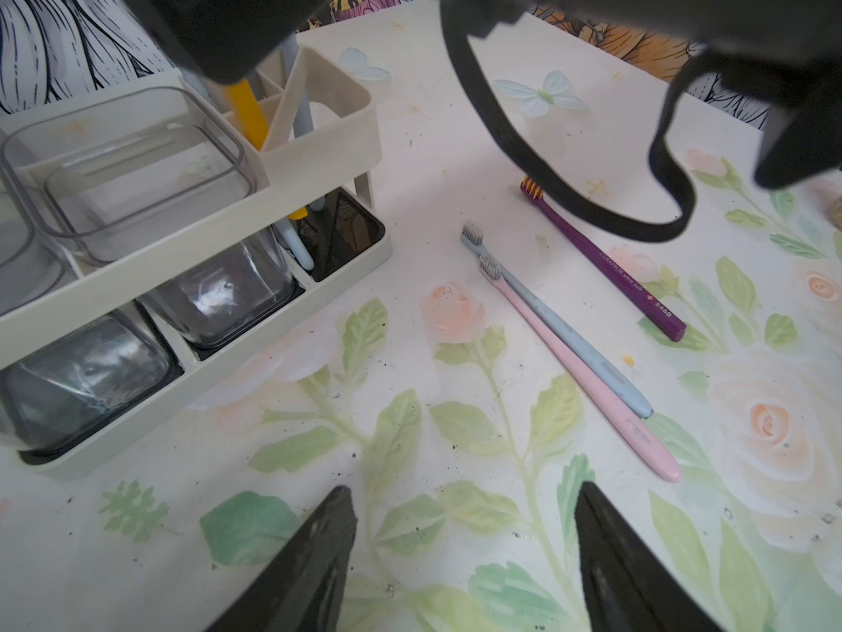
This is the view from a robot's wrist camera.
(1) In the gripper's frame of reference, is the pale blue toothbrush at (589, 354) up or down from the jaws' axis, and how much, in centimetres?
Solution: Move the gripper 5.1 centimetres down.
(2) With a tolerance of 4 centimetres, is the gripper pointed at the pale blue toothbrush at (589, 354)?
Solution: No
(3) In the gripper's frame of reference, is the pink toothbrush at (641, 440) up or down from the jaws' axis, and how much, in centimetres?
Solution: It's 7.8 centimetres down in the gripper's frame.
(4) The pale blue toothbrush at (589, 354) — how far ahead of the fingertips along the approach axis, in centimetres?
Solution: 14.3 centimetres in the pointing direction.
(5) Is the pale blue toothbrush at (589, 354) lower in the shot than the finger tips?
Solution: No.
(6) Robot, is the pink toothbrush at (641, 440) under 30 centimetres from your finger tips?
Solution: Yes
